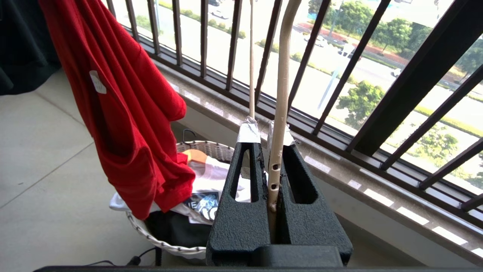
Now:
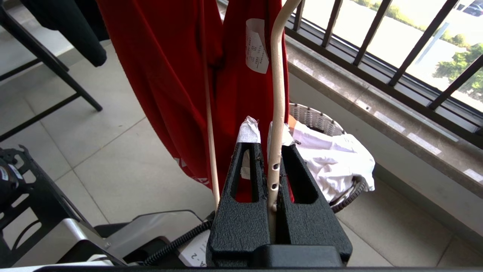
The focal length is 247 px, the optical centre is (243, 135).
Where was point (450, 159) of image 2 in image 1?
[334, 172]
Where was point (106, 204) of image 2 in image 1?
out of view
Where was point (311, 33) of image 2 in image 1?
[215, 79]
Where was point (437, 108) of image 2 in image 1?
[318, 133]
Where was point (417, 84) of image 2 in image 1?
[302, 115]
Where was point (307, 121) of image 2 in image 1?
[219, 155]
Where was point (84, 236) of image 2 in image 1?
out of view
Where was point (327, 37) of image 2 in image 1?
[229, 81]
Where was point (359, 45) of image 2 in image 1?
[255, 86]
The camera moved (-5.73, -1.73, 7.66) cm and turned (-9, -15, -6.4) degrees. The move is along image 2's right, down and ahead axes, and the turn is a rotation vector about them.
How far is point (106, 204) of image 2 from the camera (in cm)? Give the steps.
Same point in image 1: out of view, so can't triangulate
Depth by eye ≈ 92.5 cm
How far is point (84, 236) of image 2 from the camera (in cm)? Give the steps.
Same point in image 1: out of view, so can't triangulate
Depth by eye ≈ 39.9 cm
